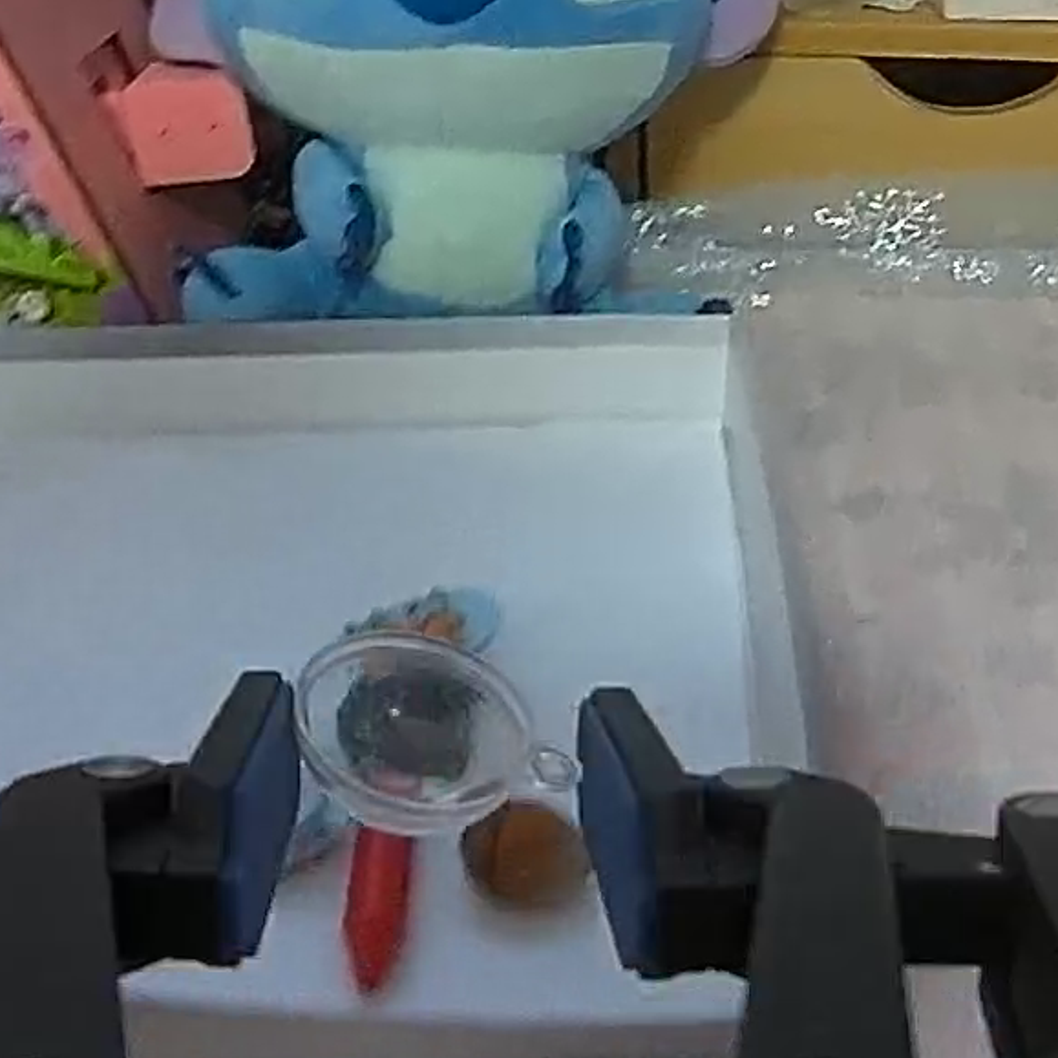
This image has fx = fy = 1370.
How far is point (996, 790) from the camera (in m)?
0.249
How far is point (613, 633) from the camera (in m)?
0.303
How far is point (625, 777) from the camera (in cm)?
10.7
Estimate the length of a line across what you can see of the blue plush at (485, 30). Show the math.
Real size: about 20.1 cm
Edges: (154, 40), (769, 23)
Size in pixels = sqrt((769 - 154)^2 + (40 - 23)^2) = 615 px
